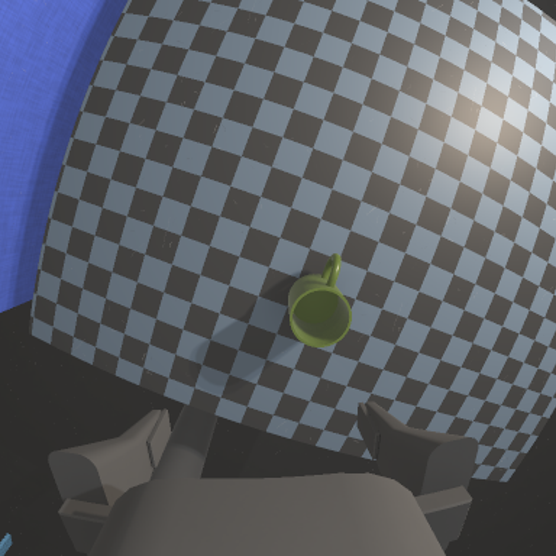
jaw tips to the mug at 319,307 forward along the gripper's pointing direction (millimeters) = 361
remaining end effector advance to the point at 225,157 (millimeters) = 361
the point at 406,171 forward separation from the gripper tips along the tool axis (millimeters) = 349
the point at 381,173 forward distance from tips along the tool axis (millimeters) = 351
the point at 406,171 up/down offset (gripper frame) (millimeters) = up: 146
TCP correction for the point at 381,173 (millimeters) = right: 159 and up: 142
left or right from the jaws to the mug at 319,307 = right
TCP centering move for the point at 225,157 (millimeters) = left: 47 and up: 160
